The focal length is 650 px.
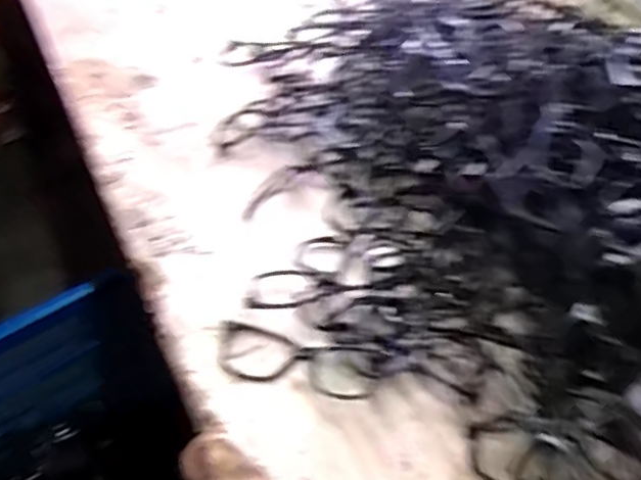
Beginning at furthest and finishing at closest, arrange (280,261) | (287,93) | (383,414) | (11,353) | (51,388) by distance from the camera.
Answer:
(51,388)
(11,353)
(287,93)
(280,261)
(383,414)

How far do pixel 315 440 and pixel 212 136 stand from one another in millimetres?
395

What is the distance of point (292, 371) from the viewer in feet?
1.822

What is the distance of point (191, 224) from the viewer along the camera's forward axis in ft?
2.223

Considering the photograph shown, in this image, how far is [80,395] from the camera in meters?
1.270

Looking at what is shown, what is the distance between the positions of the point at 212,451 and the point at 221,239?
235 millimetres

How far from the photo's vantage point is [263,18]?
92.6 centimetres

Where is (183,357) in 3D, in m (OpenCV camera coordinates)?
(-0.117, 0.101, 0.558)

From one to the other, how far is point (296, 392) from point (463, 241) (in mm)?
216

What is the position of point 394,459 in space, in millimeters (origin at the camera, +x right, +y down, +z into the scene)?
(58, 172, 510)

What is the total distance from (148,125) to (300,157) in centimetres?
19.6

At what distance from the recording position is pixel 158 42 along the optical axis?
2.925 feet

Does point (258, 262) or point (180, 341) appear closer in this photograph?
point (180, 341)

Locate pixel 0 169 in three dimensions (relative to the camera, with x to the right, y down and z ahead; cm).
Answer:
(-95.9, -21.3, 197.8)

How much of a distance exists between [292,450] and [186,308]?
16.6cm

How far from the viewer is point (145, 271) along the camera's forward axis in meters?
0.628

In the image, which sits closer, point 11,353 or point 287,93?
point 287,93

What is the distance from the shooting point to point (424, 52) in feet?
2.381

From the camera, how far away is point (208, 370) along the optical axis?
0.551 m

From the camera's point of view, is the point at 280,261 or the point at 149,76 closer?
the point at 280,261

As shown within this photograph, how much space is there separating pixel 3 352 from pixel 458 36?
2.688 ft

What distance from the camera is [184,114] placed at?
2.589ft

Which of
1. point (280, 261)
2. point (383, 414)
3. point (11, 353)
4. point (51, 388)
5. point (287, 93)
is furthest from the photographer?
point (51, 388)
